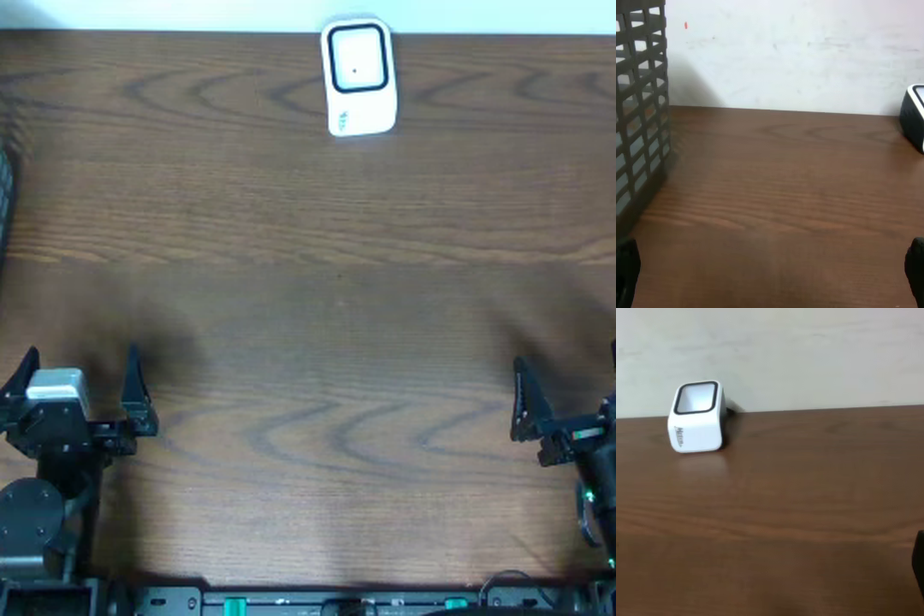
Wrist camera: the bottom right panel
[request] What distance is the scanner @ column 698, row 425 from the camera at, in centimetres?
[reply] That's 47.8 centimetres.
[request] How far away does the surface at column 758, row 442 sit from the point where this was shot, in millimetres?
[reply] Roughly 520 millimetres from the viewpoint.
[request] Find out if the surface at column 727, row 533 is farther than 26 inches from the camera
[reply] No.
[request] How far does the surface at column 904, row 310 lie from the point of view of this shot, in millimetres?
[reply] Depth: 496 millimetres.
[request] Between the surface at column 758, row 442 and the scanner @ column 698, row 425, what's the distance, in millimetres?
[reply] My estimate is 104 millimetres.
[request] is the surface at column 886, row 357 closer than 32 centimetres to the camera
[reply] No.
